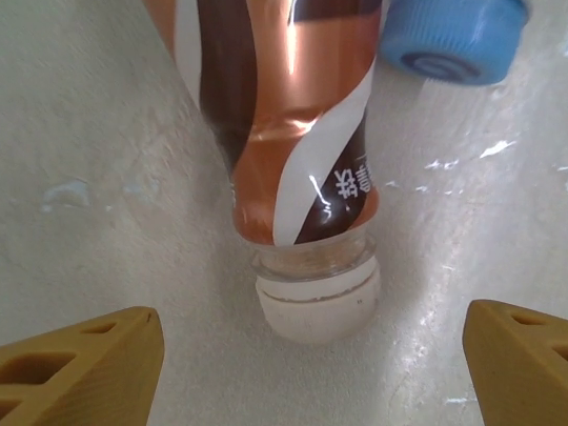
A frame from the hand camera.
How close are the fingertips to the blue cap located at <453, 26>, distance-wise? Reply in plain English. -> The separation between the fingertips and the blue cap located at <453, 26> measures 73 mm.
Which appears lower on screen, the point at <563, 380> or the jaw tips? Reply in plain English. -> In the image, the point at <563, 380> appears lower than the jaw tips.
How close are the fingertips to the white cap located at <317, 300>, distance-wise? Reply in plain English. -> The separation between the fingertips and the white cap located at <317, 300> measures 5 mm.
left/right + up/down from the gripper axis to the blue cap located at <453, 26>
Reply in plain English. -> The sideways and vertical offset from the gripper's axis to the blue cap located at <453, 26> is 31 mm right and 61 mm up.
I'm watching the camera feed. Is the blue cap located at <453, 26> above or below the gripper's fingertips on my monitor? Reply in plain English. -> In the photo, the blue cap located at <453, 26> is above the gripper's fingertips.
